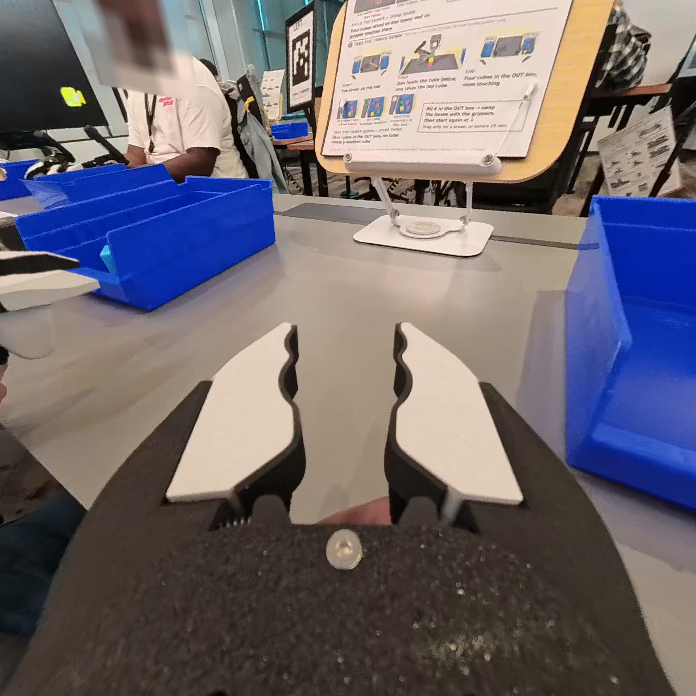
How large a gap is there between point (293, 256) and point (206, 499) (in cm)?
47.6

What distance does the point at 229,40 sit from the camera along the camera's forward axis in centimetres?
485.2

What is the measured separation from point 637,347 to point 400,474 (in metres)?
0.326

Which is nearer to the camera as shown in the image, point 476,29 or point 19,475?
point 476,29

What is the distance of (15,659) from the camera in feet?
0.683

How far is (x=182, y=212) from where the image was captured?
37.0 centimetres

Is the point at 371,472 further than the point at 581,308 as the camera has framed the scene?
No

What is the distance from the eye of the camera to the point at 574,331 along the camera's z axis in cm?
26.0

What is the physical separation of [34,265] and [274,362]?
0.901 feet

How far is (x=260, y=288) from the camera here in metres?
0.413

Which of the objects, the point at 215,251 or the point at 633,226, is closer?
the point at 633,226

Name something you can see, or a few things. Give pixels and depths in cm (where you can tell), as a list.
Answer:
- blue cube [106,258]
- table [339,293]: 38.7 cm
- white shirt [177,120]: 114.1 cm

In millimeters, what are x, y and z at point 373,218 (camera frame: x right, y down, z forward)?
(55, -278, 627)

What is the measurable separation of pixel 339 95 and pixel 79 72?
4231 millimetres

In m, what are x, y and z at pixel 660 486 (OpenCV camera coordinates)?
(0.162, 0.072, 0.151)

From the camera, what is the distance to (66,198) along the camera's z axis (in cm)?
72.3

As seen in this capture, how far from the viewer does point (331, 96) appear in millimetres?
441

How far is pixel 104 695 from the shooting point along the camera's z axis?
36 mm
